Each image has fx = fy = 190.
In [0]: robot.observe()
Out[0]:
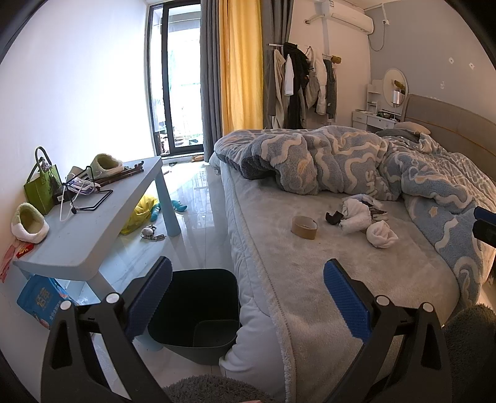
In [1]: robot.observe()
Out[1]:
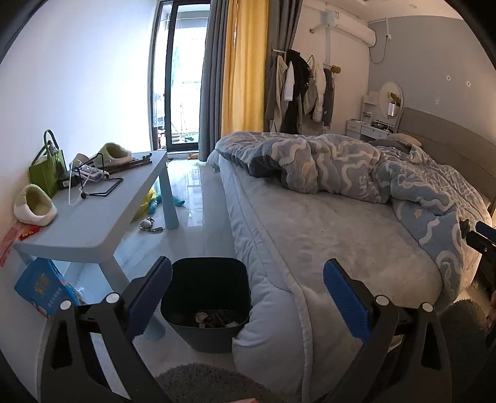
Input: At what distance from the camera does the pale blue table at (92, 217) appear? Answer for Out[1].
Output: 37.0 centimetres
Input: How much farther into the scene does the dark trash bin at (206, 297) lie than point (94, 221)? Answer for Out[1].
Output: 25.1 centimetres
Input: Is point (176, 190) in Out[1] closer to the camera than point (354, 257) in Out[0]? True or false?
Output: False
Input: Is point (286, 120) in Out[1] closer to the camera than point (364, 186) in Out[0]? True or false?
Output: False
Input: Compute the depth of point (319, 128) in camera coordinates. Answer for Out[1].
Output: 221.0 centimetres
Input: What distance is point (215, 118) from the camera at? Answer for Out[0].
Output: 185.1 centimetres
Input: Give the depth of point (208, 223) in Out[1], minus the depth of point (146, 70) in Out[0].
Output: -47.1 centimetres
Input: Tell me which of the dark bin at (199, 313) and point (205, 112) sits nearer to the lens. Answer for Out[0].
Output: The dark bin at (199, 313)
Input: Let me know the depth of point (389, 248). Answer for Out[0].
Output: 29.5 centimetres
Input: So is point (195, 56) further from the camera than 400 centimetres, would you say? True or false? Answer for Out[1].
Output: False
